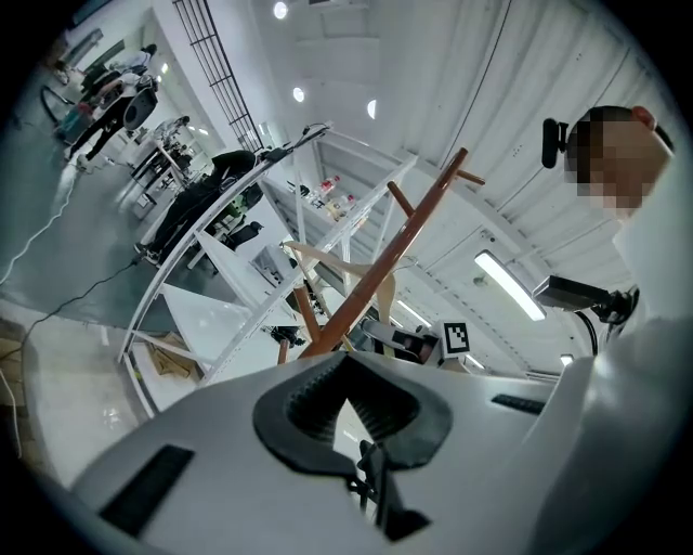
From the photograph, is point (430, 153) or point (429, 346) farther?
point (430, 153)

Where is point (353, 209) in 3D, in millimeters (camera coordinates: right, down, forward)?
(33, -244, 580)

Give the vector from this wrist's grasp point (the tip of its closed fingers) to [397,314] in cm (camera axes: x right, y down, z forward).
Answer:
(166.2, 118.1, 481.5)

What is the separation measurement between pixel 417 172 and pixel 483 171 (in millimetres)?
635

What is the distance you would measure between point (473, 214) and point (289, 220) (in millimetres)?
1672

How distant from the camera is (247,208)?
1.317 metres

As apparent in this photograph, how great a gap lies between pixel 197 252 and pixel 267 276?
1.673 m

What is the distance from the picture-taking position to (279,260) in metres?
1.130

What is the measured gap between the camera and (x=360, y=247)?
66.99 inches

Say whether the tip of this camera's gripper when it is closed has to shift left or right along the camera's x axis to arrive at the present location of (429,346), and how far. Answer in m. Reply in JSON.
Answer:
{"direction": "right", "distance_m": 0.129}

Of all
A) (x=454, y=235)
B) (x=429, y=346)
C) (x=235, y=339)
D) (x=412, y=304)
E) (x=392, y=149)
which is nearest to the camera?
(x=429, y=346)

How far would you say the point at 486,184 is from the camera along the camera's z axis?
113.0cm

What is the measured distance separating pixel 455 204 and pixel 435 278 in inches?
68.55

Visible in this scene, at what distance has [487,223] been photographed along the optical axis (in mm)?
1241

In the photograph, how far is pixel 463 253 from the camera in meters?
2.004

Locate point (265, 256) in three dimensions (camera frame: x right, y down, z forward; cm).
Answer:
(-57.2, -14.0, 111.8)

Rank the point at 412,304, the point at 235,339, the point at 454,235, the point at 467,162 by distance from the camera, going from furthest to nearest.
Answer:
the point at 412,304, the point at 454,235, the point at 467,162, the point at 235,339

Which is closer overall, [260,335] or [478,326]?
[260,335]

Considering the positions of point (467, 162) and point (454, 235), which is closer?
point (467, 162)

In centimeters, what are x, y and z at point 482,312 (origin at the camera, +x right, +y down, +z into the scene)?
(268.0, 72.3, 259.8)

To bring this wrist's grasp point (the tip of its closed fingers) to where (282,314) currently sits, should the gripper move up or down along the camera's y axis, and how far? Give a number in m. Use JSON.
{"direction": "down", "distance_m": 0.112}

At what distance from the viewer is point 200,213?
3.500 ft

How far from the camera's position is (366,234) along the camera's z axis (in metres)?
1.374

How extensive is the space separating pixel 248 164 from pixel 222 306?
4.175 ft

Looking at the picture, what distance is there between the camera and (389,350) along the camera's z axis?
0.827 ft

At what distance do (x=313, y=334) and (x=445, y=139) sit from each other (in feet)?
6.042

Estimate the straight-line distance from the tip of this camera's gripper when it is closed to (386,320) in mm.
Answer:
189
